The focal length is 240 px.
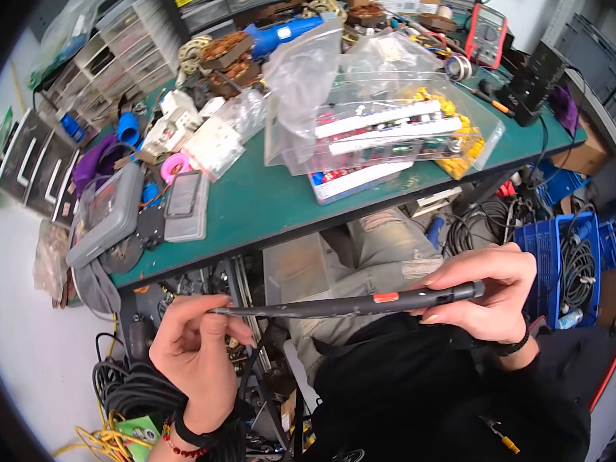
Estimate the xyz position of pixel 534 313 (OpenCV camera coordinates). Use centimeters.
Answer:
(102.4, 39.7, 65.7)

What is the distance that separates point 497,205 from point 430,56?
0.997 meters

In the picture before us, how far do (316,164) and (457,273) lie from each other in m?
0.174

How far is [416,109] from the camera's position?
21.6 cm

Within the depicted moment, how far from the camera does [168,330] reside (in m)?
0.141

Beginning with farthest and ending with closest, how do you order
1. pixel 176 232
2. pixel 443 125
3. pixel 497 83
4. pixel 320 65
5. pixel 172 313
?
pixel 497 83, pixel 176 232, pixel 443 125, pixel 320 65, pixel 172 313

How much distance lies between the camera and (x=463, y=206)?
0.961m

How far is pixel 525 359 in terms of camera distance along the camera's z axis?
7.72 inches

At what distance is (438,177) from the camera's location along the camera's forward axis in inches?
11.24

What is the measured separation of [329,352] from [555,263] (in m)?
0.977

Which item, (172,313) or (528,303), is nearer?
(172,313)

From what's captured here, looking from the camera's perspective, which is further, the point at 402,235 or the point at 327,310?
the point at 402,235

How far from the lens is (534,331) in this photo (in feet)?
1.766

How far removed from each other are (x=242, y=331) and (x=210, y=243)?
0.515ft

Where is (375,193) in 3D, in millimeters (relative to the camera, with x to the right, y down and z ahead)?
(85, -47, 290)

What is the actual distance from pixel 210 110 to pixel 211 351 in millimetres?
377

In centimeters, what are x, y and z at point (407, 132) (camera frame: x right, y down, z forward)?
(9.8, -9.9, 20.8)

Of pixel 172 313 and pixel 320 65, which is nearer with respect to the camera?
pixel 172 313

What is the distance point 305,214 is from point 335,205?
3.8 cm

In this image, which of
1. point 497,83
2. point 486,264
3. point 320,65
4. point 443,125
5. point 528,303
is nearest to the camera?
point 486,264

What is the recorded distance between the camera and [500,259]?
0.371ft

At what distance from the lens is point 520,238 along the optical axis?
827mm

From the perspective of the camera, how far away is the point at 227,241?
0.984ft
